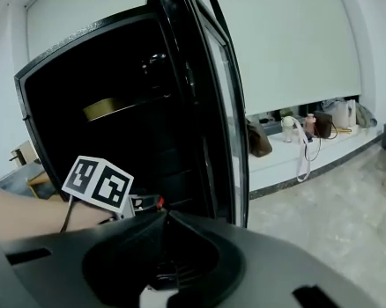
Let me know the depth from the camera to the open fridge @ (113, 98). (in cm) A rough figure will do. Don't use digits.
thirty-four centimetres

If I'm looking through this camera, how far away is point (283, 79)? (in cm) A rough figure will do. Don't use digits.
ninety-two centimetres

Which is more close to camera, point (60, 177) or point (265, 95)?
point (60, 177)

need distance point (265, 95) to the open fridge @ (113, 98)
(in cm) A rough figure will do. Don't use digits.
one hundred six centimetres

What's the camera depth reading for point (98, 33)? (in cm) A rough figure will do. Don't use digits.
fifteen centimetres

